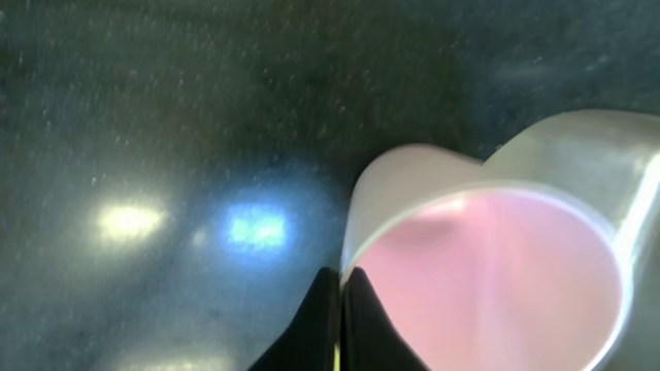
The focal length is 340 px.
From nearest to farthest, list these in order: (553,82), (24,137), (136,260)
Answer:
(24,137), (136,260), (553,82)

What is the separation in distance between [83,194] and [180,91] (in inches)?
2.36

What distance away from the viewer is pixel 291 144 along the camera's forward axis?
0.15 metres

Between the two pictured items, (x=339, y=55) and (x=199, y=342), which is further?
(x=199, y=342)

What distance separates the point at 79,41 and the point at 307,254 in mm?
130

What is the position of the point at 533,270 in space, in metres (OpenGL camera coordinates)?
(0.076, -0.030, -0.119)

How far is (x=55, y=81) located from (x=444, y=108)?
168 millimetres

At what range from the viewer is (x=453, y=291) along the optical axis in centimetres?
13.4

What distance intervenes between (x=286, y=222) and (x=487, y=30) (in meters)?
0.14

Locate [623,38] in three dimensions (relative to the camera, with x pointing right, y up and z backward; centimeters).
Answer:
(16.4, 8.1, -18.1)

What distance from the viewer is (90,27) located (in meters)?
0.12

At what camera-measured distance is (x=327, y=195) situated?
0.540 feet

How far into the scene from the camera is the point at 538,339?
4.25 inches

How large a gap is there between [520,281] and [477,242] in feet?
0.08

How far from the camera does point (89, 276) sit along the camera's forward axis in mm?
149

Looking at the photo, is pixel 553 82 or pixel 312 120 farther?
pixel 553 82

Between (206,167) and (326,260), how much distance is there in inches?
2.98

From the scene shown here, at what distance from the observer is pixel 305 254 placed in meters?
0.17

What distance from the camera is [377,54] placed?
0.15m

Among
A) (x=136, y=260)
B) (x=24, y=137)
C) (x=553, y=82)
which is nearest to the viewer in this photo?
(x=24, y=137)

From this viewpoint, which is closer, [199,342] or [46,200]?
[46,200]

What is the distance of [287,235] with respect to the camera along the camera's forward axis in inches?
6.50

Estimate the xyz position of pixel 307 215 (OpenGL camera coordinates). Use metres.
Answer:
(-0.007, -0.015, -0.165)
